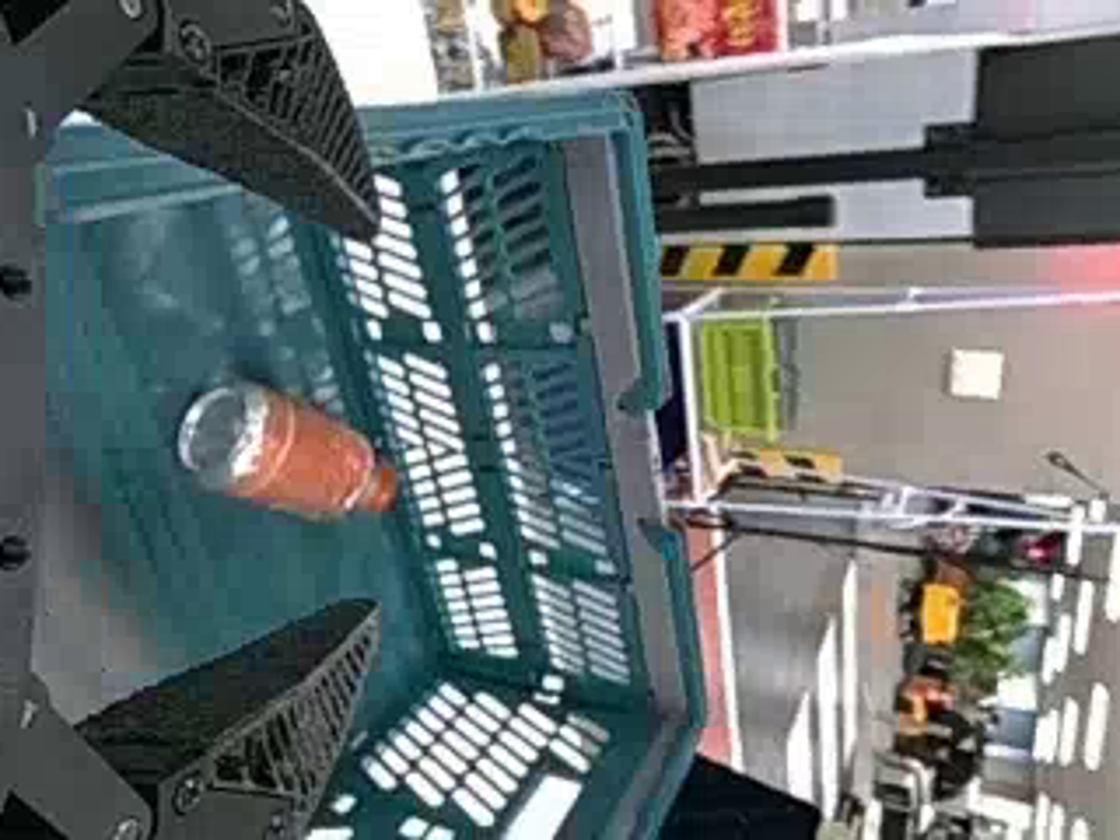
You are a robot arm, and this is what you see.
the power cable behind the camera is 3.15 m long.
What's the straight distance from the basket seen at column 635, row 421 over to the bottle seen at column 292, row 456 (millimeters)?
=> 196 mm
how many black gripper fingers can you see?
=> there are two gripper fingers.
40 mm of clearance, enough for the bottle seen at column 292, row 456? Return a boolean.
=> False
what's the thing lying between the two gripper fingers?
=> a bottle with orange contents
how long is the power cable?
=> the power cable is 3.15 m long.
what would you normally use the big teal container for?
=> carrying or storing items
